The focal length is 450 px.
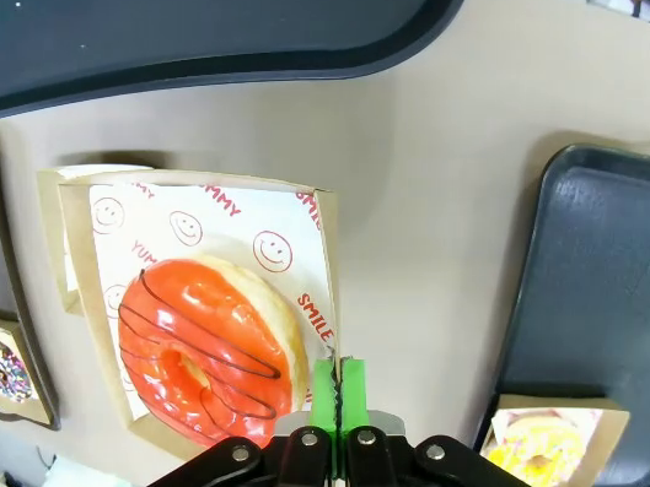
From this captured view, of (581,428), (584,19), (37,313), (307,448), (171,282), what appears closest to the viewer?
(307,448)

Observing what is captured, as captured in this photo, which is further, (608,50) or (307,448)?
(608,50)

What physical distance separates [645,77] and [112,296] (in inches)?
14.39

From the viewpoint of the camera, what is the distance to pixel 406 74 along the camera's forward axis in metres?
0.286

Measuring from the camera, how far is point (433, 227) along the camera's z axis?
32.2 centimetres

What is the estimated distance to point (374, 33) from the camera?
274mm

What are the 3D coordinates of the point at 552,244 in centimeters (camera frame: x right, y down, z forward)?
(17.0, -0.1, 30.4)

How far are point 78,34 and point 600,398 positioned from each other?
21.93 inches

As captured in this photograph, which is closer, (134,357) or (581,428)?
(134,357)

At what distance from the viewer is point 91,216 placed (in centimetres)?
17.9

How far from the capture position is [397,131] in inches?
11.86

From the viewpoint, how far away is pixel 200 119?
321 millimetres

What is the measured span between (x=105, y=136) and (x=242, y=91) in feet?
0.430

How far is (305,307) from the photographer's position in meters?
0.154

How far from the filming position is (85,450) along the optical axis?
1.716 feet

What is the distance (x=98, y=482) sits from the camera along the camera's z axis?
0.685 meters

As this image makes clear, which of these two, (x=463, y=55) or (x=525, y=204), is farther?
(x=525, y=204)

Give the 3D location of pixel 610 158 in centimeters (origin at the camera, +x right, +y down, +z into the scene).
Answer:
(19.5, -6.1, 25.9)

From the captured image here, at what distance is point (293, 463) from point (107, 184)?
0.137 m

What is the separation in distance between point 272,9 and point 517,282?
260mm

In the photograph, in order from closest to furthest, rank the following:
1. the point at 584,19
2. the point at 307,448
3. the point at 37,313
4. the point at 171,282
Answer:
the point at 307,448 → the point at 171,282 → the point at 584,19 → the point at 37,313

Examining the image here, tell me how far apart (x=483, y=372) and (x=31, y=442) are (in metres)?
0.674

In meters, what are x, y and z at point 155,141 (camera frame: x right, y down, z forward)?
(-0.135, -0.083, 0.334)
